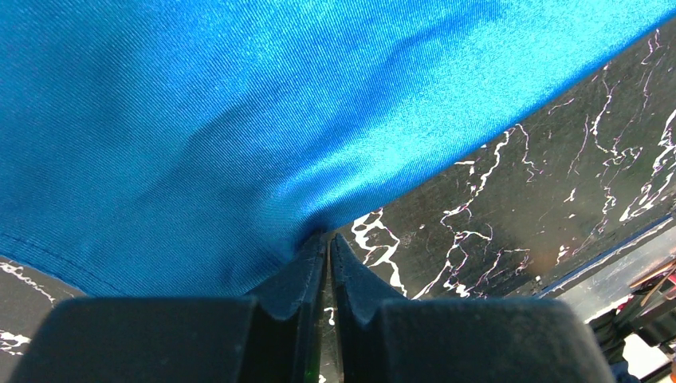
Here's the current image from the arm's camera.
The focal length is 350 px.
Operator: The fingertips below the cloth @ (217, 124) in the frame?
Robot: yes
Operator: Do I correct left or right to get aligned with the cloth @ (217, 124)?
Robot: left
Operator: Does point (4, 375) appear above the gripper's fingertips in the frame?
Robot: no
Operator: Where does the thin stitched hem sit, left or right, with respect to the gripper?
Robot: left
